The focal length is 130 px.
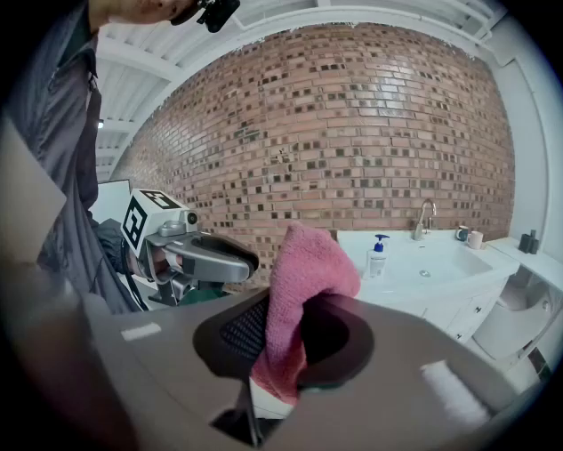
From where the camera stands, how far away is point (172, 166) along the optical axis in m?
1.162

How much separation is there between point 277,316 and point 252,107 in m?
1.152

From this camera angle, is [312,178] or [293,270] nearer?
[293,270]

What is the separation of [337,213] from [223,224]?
90.1 cm

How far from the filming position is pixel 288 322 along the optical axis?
0.084 metres

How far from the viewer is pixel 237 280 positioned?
0.474 feet

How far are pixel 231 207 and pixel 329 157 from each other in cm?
79.1

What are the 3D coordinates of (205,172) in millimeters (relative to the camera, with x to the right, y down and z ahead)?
(-665, -459, 1032)

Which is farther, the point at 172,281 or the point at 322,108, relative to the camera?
the point at 322,108

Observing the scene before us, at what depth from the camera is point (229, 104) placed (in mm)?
802

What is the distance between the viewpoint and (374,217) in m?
0.720

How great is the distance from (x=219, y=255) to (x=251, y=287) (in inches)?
48.08

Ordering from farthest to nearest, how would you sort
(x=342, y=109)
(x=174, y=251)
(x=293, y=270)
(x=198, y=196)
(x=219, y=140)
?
(x=198, y=196) → (x=219, y=140) → (x=342, y=109) → (x=174, y=251) → (x=293, y=270)

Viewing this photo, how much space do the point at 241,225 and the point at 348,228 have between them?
77.9cm

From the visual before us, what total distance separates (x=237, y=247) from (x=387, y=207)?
2.846 feet

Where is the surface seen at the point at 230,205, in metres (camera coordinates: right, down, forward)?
(-0.403, -0.162, 1.026)

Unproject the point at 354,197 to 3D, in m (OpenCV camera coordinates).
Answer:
(0.434, -0.169, 0.731)

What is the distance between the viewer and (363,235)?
29.57 inches

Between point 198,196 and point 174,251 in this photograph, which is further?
point 198,196

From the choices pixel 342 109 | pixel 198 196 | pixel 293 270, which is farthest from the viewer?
pixel 198 196

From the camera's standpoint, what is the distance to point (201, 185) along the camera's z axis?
1080 mm

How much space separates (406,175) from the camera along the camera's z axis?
1.931ft

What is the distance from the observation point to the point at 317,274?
0.086 metres
